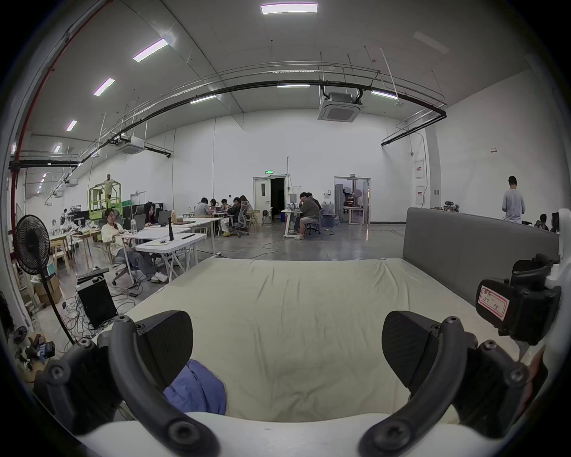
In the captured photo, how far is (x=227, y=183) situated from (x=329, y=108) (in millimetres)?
5512

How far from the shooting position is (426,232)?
1052 mm

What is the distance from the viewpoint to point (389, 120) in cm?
612.2

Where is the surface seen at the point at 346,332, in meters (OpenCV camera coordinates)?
(0.261, 0.446, 0.616)

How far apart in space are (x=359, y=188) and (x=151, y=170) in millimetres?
11224

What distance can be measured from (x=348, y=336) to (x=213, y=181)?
8119 mm

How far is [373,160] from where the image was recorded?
664.8 centimetres

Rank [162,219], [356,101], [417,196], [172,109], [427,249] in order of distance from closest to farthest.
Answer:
1. [427,249]
2. [162,219]
3. [356,101]
4. [172,109]
5. [417,196]

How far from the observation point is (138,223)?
177.3 centimetres

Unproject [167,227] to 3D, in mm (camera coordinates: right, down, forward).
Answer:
(-1709, -27, 2080)

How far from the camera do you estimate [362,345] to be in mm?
525

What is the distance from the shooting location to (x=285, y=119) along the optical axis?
6.651 meters

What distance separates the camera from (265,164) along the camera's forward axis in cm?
706.8

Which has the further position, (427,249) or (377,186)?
(377,186)

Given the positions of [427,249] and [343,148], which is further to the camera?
[343,148]

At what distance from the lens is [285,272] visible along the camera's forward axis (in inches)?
51.14

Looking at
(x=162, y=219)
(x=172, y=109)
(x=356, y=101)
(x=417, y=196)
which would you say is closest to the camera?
(x=162, y=219)

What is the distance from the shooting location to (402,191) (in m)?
6.698

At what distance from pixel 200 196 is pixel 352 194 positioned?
282.78 inches

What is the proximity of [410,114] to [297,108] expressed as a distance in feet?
17.524

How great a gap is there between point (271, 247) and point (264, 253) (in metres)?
0.486

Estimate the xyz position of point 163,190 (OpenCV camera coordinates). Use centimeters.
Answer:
(-664.4, -209.8, 754.3)

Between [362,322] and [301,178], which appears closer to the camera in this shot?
[362,322]
